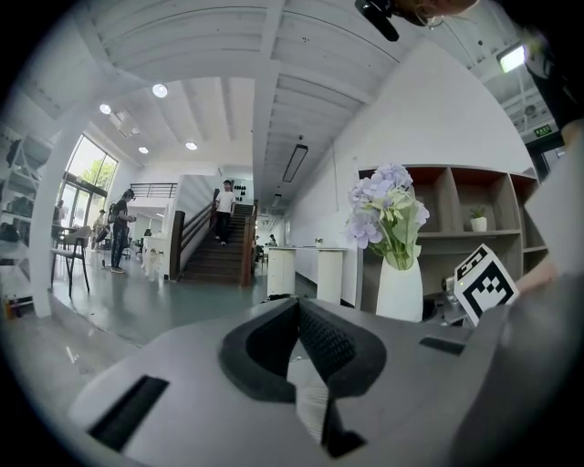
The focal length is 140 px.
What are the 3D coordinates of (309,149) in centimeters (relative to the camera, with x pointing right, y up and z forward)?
(27.0, 140.5, 209.3)

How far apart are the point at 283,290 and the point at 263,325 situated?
66.64 inches

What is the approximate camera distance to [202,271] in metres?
2.26

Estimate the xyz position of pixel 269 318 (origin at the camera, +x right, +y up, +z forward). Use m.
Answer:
(-0.014, -0.051, 0.074)

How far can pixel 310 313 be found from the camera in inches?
3.49

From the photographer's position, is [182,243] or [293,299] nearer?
[293,299]

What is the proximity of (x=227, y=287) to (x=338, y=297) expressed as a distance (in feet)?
5.40

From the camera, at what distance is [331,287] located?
1407mm

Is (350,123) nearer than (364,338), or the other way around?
(364,338)

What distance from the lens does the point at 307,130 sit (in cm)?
172.4

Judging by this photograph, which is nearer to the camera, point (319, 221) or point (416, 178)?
point (416, 178)

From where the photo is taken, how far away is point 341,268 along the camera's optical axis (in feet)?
4.71

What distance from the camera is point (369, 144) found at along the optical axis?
115.3cm

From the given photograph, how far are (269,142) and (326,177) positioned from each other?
1.07 m

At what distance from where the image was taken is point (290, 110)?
1408mm

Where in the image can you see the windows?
[86, 173]

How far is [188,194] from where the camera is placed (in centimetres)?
228.8

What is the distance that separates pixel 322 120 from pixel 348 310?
7.042ft
